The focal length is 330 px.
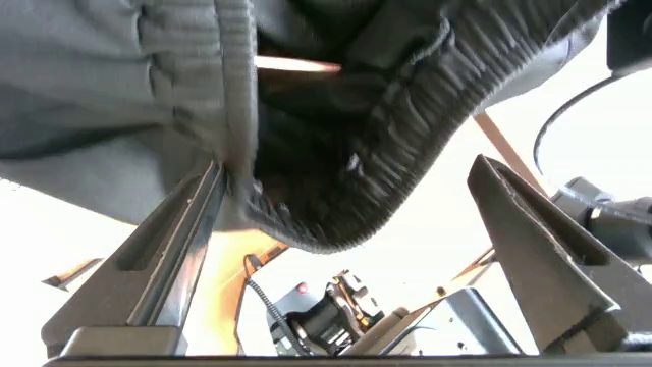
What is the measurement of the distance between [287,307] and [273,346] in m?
0.117

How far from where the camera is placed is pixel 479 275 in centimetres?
41.7

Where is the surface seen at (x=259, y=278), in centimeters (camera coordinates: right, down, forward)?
(-19.2, 28.4, 97.9)

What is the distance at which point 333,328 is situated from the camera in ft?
3.288

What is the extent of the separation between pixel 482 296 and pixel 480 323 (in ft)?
0.126

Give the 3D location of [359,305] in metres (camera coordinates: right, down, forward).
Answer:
(0.109, 0.382, 1.032)

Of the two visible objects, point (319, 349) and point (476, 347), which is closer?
point (476, 347)

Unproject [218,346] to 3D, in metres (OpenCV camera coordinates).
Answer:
(-0.359, 0.554, 1.114)

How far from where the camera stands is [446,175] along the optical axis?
4.861 ft

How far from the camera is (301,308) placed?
100.3 cm

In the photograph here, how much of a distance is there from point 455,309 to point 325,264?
63.4 centimetres

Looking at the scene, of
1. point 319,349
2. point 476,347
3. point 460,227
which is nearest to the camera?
point 476,347

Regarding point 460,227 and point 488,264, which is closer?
point 488,264

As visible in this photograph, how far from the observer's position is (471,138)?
1.545 m

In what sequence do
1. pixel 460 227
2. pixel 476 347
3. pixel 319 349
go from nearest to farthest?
pixel 476 347 → pixel 319 349 → pixel 460 227

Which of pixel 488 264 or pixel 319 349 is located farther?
pixel 319 349

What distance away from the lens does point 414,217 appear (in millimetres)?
1410

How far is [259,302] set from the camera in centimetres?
100.3

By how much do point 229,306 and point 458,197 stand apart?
105.0 centimetres

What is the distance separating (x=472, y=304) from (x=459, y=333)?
42mm

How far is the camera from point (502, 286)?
1.346 ft

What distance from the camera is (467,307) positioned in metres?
0.422
